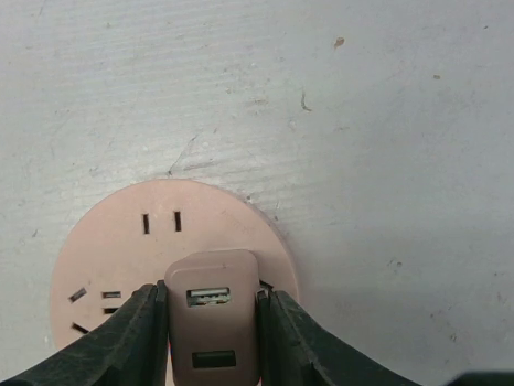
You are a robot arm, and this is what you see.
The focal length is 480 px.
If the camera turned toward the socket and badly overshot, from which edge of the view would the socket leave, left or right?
right
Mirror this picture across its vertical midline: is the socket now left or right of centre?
right
